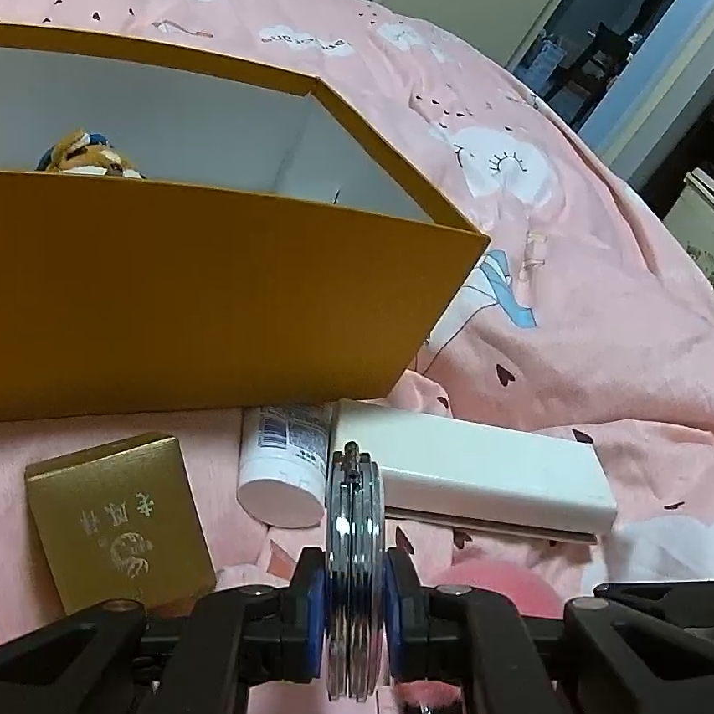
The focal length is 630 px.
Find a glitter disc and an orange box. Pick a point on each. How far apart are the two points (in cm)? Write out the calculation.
Glitter disc: pixel (354, 573), depth: about 13.6 cm
Orange box: pixel (120, 308), depth: about 23.1 cm
Offset in the image plane: about 12.1 cm
Depth offset = 23.1 - 13.6 = 9.5 cm
Total distance = sqrt(offset in the image plane^2 + depth offset^2) = sqrt(12.1^2 + 9.5^2) = 15.4 cm
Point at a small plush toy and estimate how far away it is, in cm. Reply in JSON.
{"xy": [88, 156], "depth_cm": 27.3}
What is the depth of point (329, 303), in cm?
28.9
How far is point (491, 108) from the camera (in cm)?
86.9
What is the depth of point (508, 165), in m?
0.686
